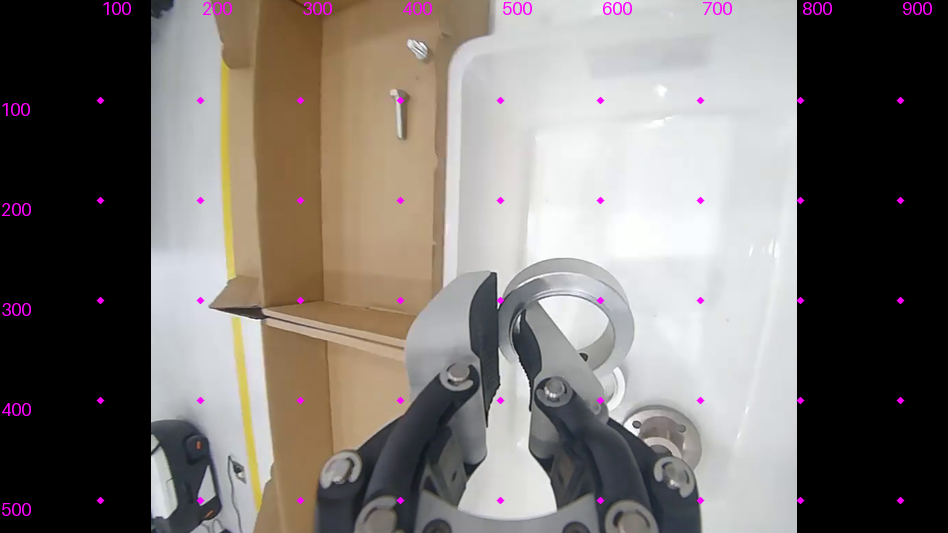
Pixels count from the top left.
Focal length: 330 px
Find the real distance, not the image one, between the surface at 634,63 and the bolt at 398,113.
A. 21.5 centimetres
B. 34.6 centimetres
A
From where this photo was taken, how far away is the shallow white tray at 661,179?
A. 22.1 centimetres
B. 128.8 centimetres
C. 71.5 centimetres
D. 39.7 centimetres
A
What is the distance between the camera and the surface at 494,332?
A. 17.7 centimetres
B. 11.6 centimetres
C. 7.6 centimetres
B
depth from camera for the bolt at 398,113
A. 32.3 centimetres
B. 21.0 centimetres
A
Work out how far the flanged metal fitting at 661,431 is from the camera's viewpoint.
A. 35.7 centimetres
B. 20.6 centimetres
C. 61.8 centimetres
B
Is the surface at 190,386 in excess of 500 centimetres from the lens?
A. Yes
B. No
B
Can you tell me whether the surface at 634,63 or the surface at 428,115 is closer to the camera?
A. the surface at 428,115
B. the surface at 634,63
B
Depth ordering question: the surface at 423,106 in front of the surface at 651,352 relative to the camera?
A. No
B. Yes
A
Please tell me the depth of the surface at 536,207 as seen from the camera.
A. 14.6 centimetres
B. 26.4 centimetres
B
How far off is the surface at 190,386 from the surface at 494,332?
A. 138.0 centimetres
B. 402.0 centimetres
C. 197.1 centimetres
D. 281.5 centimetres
D
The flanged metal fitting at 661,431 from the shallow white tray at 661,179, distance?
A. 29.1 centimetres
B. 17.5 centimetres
B
